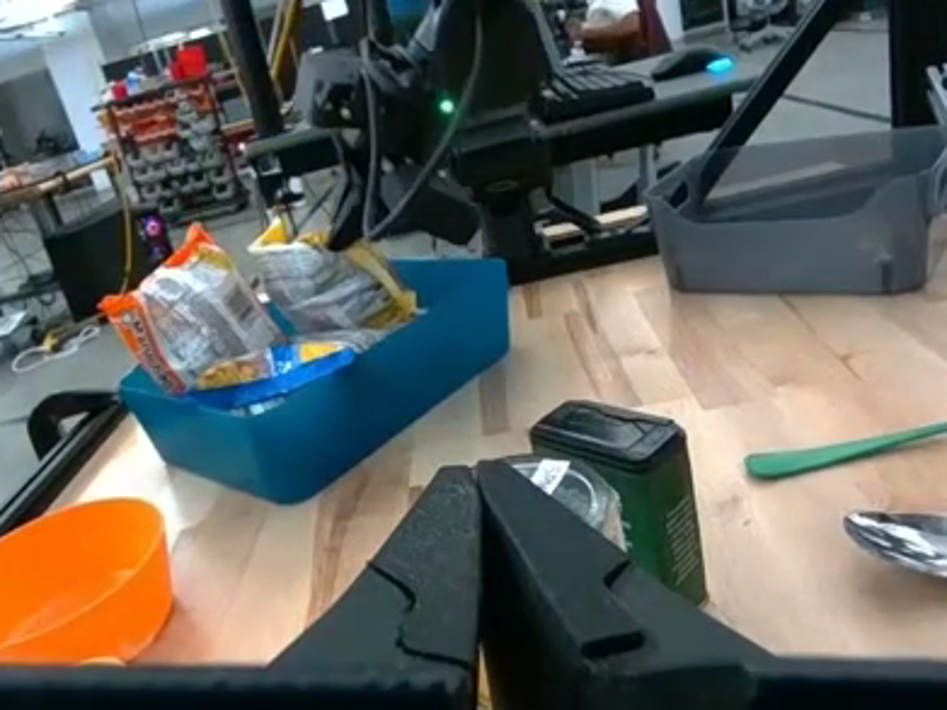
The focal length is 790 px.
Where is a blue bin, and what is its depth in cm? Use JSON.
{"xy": [279, 451], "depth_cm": 46.6}
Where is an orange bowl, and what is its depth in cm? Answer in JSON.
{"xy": [95, 558], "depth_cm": 44.0}
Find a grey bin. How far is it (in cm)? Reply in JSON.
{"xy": [781, 226], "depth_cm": 54.7}
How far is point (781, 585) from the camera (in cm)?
31.7
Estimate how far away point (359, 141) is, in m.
0.519
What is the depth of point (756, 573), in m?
0.327
